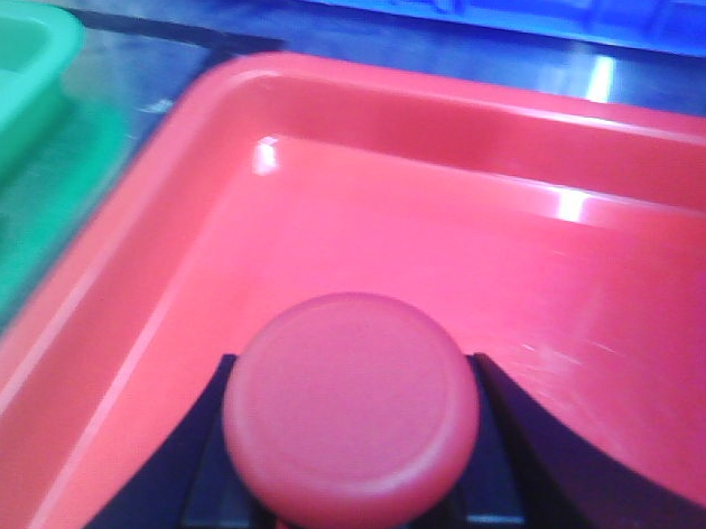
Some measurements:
depth excess of the surface at <681, 28> over the surface at <356, 405>: 18.3 cm
camera depth of the surface at <117, 42>: 30.6 cm
the surface at <356, 139> depth: 24.5 cm
viewer distance to the surface at <521, 241>: 21.9 cm
lens-to-surface at <70, 349> distance: 17.6 cm
the surface at <221, 396> z distance from camera: 9.7 cm
